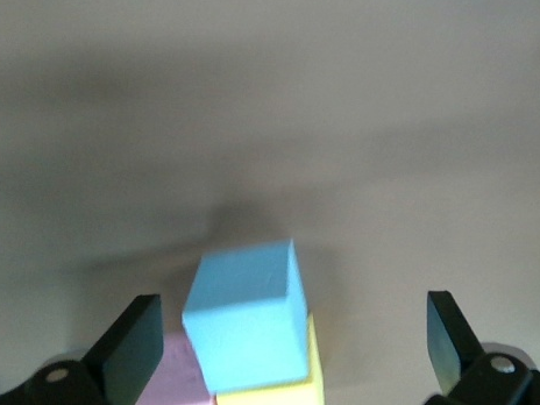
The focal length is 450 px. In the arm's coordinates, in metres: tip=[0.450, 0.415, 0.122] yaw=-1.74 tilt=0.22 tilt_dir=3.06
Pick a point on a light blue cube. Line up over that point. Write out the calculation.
Light blue cube: at (247, 313)
Going straight down, the gripper lands at: (301, 166)
Gap right in the image ≈ -0.028 m
Gap up in the image ≈ -0.054 m
Image right, in the arm's axes = (cos(yaw), sin(yaw)) = (cos(-1.74), sin(-1.74)) = (-0.168, -0.986)
Image up, in the arm's axes = (-sin(yaw), cos(yaw)) = (0.986, -0.168)
Move = gap right × image right + gap up × image up = -0.028 × (-0.168, -0.986) + (-0.054) × (0.986, -0.168) = (-0.049, 0.037) m
Goal = tip + move = (0.450, 0.415) + (-0.049, 0.037) = (0.401, 0.452) m
Length of the move = √((-0.049)² + 0.037²) = 0.061 m
Lined up to begin with (within 0.02 m)? 0.061 ≥ 0.02, so no
